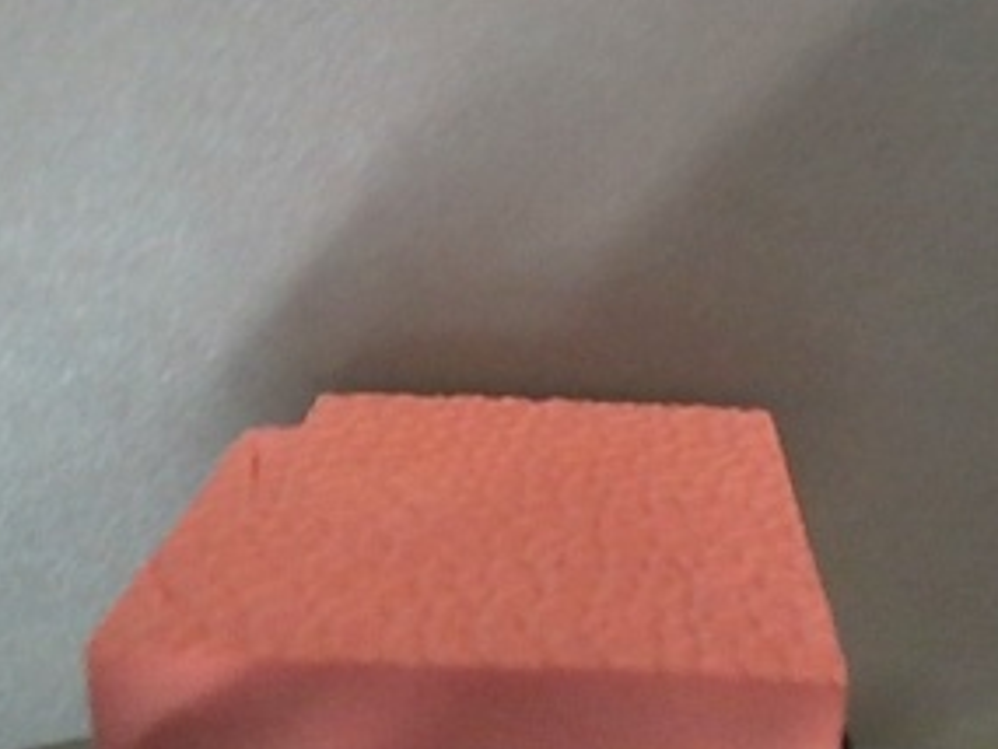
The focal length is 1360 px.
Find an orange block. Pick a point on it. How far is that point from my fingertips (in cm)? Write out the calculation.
Where the fingertips would meet: pixel (507, 720), depth ≈ 16.4 cm
Orange block: pixel (467, 691), depth ≈ 10.3 cm
Forward = object depth - fingertip depth = 10.3 - 16.4 = -6.1 cm
Right of the fingertips ≈ 0.1 cm
Down from the fingertips ≈ -2.5 cm
Straight-line distance = √(forward² + right² + down²) = √((-6.1)² + 0.1² + (-2.5)²) = 6.6 cm
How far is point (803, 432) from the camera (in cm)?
16.2
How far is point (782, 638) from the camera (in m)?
0.11
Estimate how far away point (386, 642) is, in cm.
10.5
